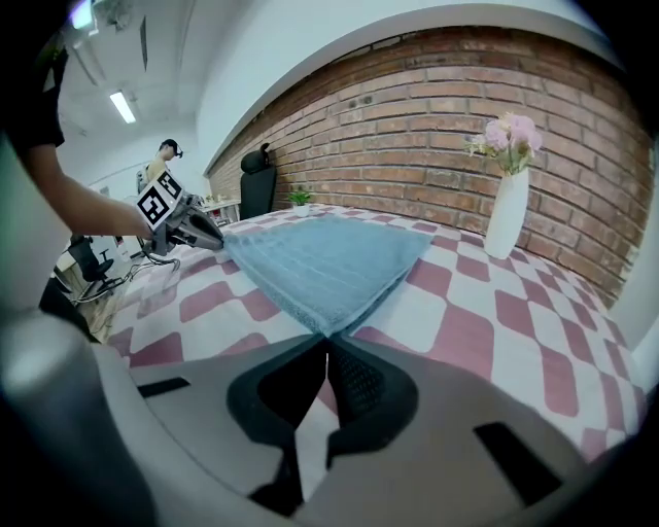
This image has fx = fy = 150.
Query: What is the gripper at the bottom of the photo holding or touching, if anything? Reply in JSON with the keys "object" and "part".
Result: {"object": "blue towel", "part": "corner"}
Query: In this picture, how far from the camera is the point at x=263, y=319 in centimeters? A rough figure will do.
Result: It's 16 centimeters away.
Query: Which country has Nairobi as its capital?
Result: Nairobi is the capital of Kenya.
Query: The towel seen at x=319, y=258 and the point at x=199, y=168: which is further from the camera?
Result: The more distant is the point at x=199, y=168.
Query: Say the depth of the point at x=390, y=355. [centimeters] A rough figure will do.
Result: I'd say 7 centimeters.
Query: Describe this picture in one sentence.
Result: A blue towel lies on a table with a red and white checked cloth, with a gripper in front, a person's arm and another gripper on the left, and a white vase of flowers near a brick wall.
